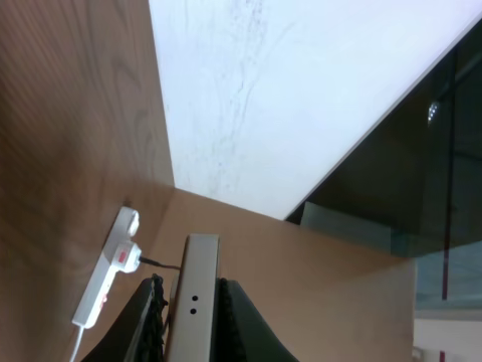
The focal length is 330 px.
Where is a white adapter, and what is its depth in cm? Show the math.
Position in the image: (118, 259)
Edges: (90, 327), (138, 216)
Span in the image = √((138 − 90)² + (327 − 216)²) = 121 px
Actual span ≈ 20.6 cm
Depth = focal length × actual span ÷ span in the image = 330 × 20.6 ÷ 121 = 56.2 cm
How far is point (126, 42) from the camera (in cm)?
40.7
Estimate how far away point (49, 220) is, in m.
0.364
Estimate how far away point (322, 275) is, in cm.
97.4
